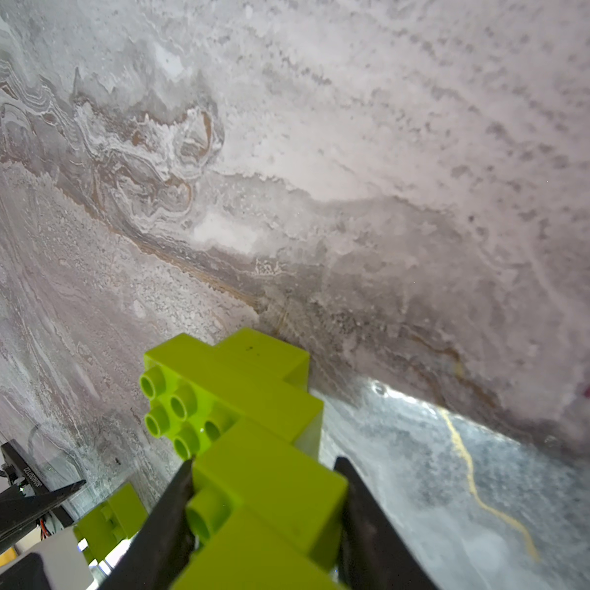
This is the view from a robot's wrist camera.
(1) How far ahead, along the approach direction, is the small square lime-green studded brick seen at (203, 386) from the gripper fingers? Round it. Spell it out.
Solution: two centimetres
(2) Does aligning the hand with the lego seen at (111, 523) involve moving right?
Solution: no
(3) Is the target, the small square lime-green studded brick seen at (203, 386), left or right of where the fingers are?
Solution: left
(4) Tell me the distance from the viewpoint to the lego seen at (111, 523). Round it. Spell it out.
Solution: twenty-five centimetres
